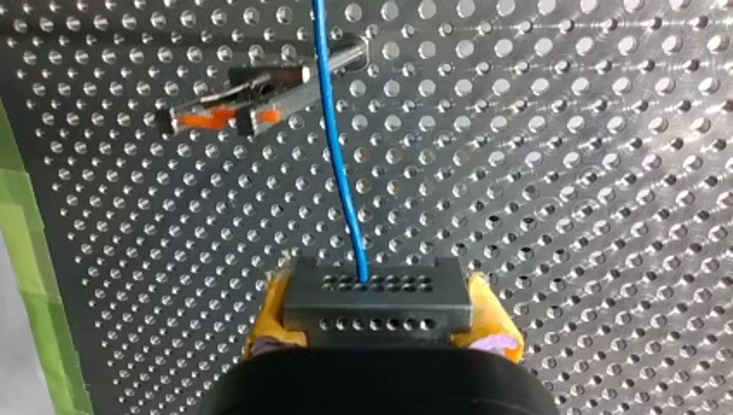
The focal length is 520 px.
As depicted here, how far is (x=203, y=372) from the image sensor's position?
42.5cm

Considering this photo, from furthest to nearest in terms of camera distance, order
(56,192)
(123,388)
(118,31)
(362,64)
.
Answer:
(123,388)
(56,192)
(118,31)
(362,64)

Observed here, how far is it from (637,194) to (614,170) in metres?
0.02

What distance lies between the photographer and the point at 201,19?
0.998 feet

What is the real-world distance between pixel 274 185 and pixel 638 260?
0.745ft

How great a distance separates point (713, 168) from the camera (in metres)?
0.28

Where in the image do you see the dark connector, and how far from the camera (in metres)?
(377, 300), 0.112 metres

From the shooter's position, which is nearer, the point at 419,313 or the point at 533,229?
the point at 419,313

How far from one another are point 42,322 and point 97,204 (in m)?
0.14

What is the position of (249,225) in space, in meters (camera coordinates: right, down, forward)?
(-0.081, 0.002, 0.355)

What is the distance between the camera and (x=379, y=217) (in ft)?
1.08

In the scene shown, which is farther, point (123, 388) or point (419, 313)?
point (123, 388)

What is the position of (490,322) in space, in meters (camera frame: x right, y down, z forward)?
(0.027, 0.022, 0.115)

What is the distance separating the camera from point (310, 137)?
0.32 m

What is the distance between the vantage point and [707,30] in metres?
0.25

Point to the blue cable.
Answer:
(341, 165)

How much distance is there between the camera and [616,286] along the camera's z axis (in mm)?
314

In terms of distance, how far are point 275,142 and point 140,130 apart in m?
0.10

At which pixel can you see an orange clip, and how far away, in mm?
(251, 113), 142 mm

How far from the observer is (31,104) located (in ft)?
1.18
